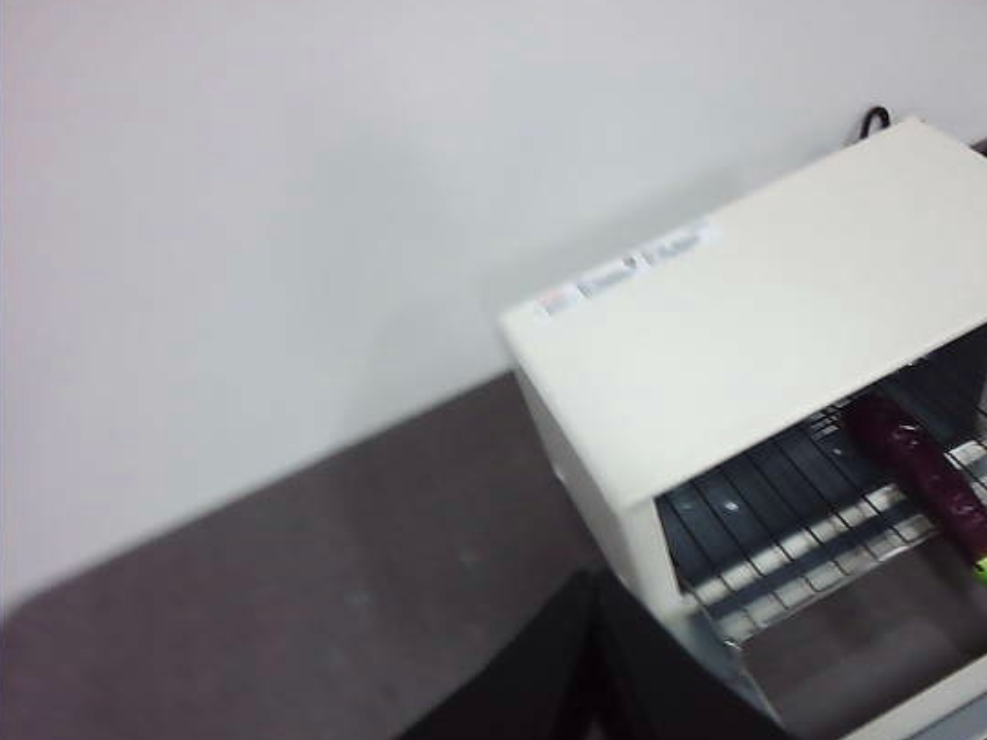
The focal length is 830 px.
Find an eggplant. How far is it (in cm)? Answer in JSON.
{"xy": [934, 485], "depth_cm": 56.3}
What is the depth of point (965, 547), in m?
0.54
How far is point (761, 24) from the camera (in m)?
0.72
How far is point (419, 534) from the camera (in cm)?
75.2
